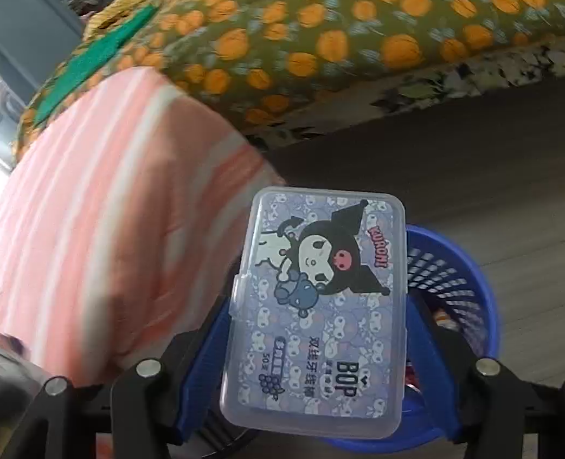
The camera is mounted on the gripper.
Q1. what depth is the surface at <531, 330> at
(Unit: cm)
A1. 43 cm.

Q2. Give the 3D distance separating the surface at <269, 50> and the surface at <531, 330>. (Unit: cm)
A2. 60 cm.

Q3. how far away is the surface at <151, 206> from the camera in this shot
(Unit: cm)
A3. 26 cm.

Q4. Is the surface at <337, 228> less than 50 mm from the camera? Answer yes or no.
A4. No.

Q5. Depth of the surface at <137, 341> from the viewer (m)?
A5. 0.27 m.

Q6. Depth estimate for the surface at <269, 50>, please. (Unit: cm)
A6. 41 cm.

